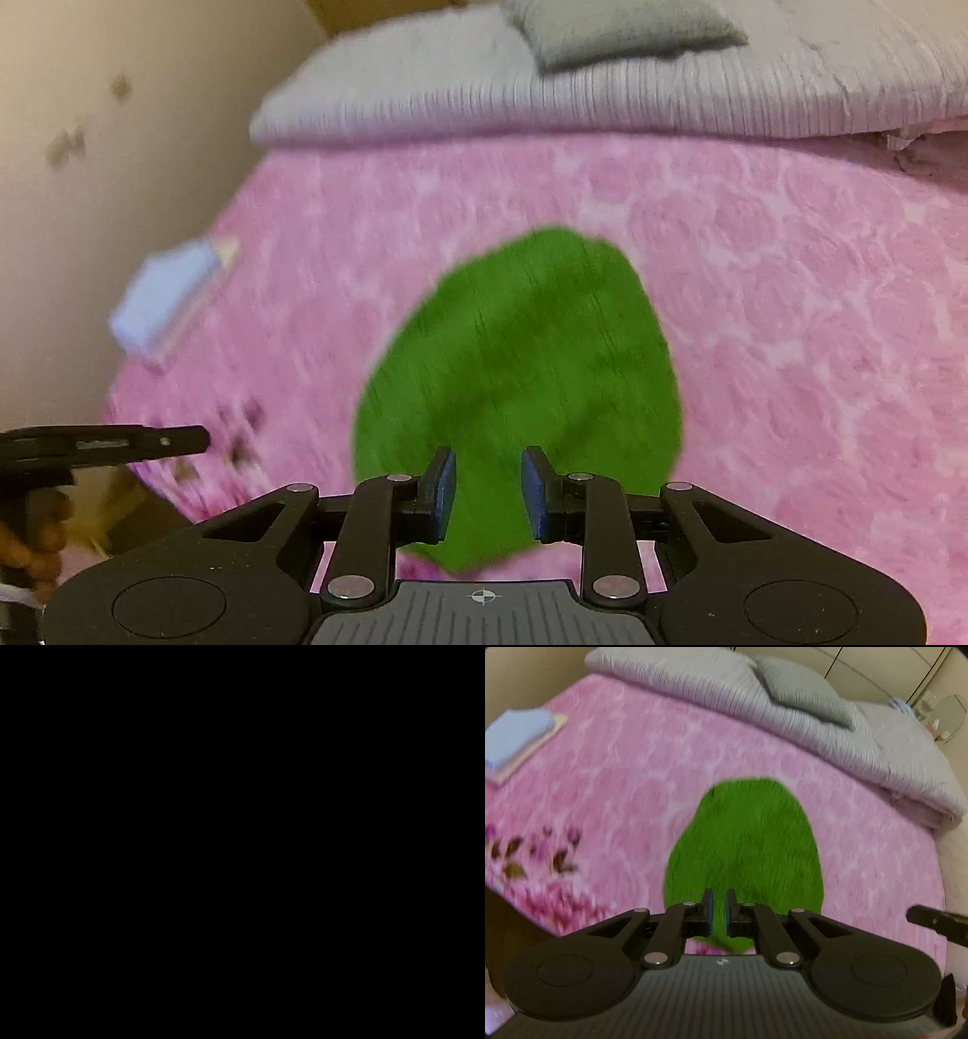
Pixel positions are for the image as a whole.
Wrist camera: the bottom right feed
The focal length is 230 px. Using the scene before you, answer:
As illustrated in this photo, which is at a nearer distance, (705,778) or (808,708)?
(705,778)

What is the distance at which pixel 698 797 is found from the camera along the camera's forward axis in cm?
56.4

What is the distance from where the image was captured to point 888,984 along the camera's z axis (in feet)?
0.14

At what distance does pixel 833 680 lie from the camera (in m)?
1.33

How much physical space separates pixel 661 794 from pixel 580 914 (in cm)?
33.3

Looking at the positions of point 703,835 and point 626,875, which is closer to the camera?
point 626,875

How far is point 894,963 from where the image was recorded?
4.9 cm

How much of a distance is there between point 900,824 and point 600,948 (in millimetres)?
1107

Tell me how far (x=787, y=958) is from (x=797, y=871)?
1.582 feet

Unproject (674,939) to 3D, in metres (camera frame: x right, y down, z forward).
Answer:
(-0.017, 0.032, 0.074)

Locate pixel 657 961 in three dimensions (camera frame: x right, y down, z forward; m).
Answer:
(-0.019, 0.034, 0.060)

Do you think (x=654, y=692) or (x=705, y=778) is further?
(x=654, y=692)

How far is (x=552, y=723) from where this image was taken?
458mm

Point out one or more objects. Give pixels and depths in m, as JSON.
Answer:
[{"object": "grey pillow", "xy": [802, 692], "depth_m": 0.673}, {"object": "green knitted garment", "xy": [745, 840], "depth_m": 0.500}, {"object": "rolled grey quilt", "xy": [726, 692], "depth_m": 0.654}, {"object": "pink bedspread", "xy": [621, 783], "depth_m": 0.518}]

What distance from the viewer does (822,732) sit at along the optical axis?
27.34 inches

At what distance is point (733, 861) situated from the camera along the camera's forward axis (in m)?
0.47

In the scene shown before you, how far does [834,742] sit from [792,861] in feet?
1.67

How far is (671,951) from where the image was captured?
0.07m
